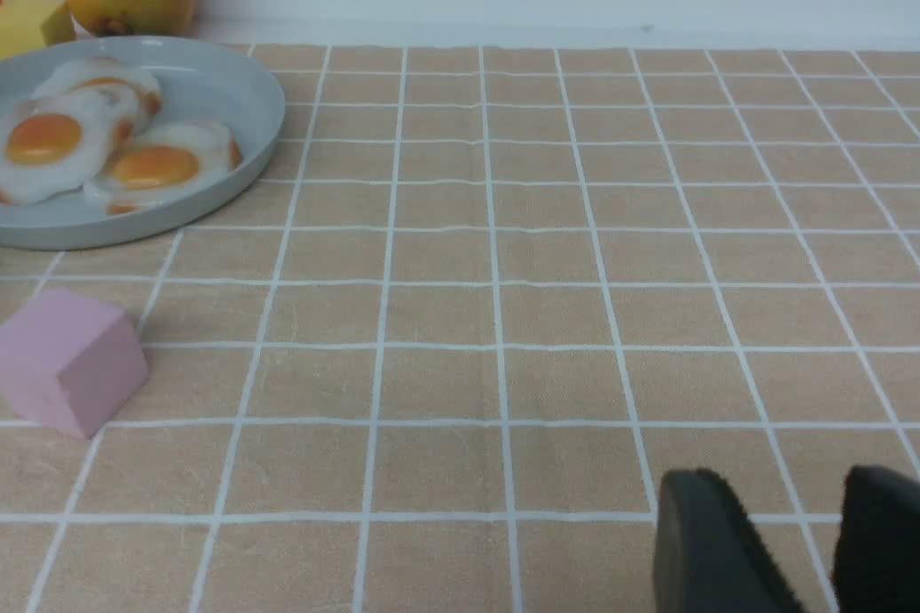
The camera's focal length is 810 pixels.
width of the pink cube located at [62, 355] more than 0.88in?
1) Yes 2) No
1)
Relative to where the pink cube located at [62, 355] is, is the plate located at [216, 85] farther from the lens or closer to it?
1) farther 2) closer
1)
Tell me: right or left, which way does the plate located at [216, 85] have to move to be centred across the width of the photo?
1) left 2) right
2)
